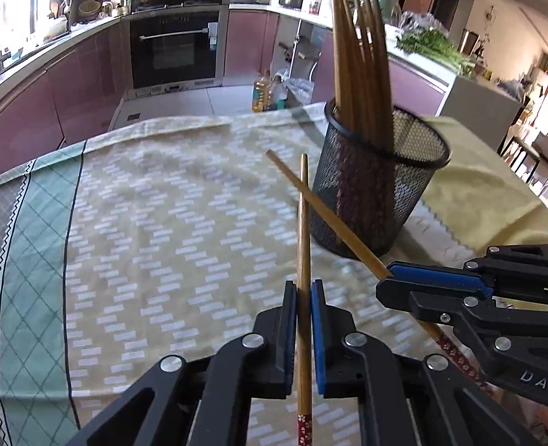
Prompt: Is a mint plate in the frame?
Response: no

Prompt: Locate a black built-in oven and estimate the distance from the camera (meters). Write 'can't see it' for anything that's not in the picture.
Response: <174, 50>, 1.784 m

Prompt: Estimate depth: point <218, 262>. [meters] Digits only.
Response: 0.187

